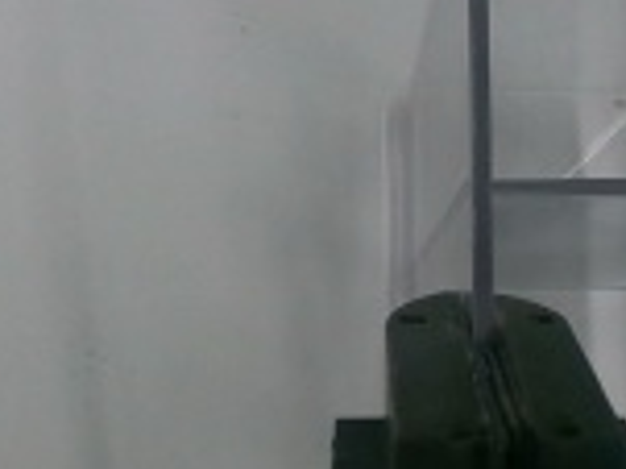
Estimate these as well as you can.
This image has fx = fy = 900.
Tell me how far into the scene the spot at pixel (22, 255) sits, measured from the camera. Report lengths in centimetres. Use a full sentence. The spot at pixel (22, 255) has a depth from the camera of 17.4 cm.
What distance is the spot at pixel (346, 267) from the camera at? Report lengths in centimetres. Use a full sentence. In camera coordinates, the spot at pixel (346, 267) has a depth of 19.3 cm.
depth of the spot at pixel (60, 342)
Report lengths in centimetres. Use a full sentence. The photo places the spot at pixel (60, 342) at a depth of 17.3 cm.
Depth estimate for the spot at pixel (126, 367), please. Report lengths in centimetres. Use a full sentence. In camera coordinates, the spot at pixel (126, 367) has a depth of 17.6 cm.
